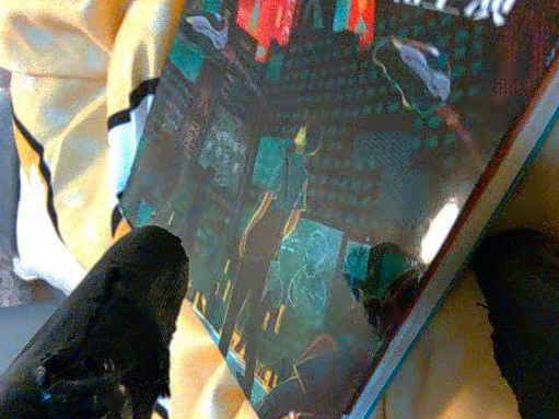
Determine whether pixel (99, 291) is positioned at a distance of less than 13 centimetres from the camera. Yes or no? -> yes
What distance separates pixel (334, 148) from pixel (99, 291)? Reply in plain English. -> A straight line from pixel (334, 148) to pixel (99, 291) would be 6 centimetres long.
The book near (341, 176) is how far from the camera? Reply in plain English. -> From where the picture was taken, the book near (341, 176) is about 10 centimetres away.
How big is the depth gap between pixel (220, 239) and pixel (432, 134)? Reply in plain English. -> In this image, pixel (220, 239) is behind pixel (432, 134) by roughly 6 centimetres.
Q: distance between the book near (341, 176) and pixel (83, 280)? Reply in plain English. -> The distance of the book near (341, 176) from pixel (83, 280) is about 6 centimetres.
